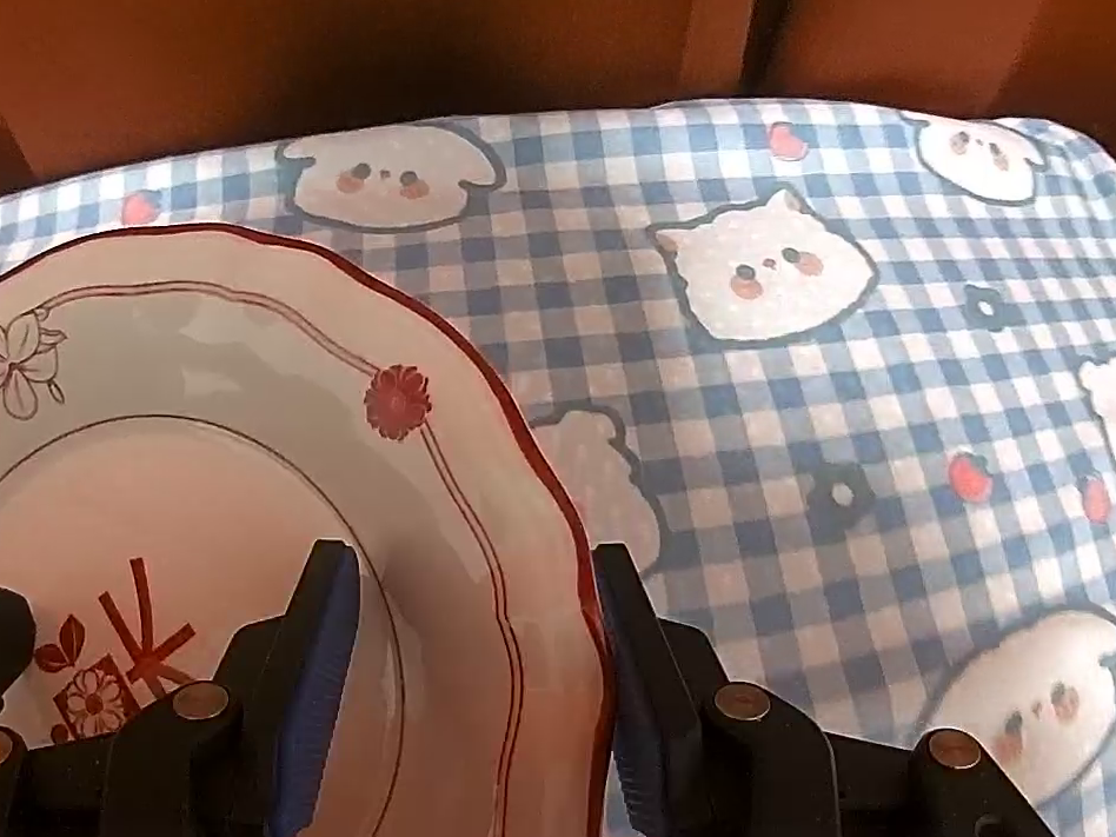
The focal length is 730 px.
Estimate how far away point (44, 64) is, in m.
0.296
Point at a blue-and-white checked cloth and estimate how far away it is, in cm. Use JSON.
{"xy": [874, 416], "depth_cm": 26.3}
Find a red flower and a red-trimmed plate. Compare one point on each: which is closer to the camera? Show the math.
Red flower: at (397, 394), depth ≈ 11.9 cm
Red-trimmed plate: at (128, 437), depth ≈ 14.1 cm
Depths: 11.9 < 14.1
Answer: red flower
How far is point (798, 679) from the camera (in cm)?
21.2
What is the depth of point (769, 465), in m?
0.255
